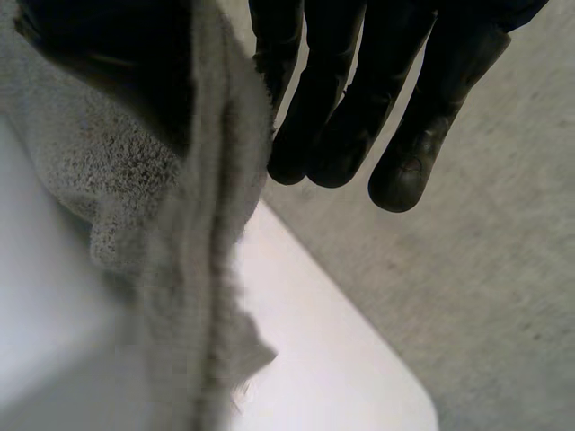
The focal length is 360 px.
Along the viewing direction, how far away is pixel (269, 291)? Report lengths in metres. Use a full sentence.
Relative to the camera, pixel (269, 291) sits at a depth of 0.501 m.
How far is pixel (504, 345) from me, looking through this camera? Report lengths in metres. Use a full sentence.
The z-distance from the camera to pixel (504, 345) is 0.589 m.
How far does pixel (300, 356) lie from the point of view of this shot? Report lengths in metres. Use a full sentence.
Pixel (300, 356) has a depth from the camera of 0.445 m.
